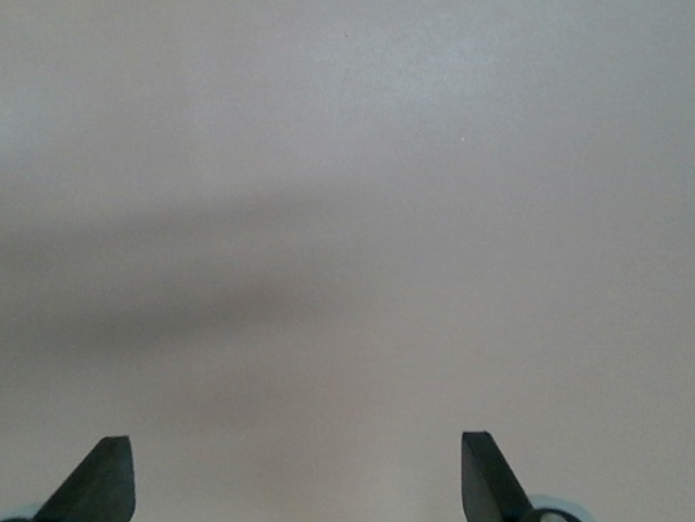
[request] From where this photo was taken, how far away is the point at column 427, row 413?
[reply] about 0.641 meters
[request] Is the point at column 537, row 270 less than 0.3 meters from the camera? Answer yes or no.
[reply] no
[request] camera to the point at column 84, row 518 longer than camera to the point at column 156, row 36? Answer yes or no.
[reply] no
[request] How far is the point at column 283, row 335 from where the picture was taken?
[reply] about 0.615 meters
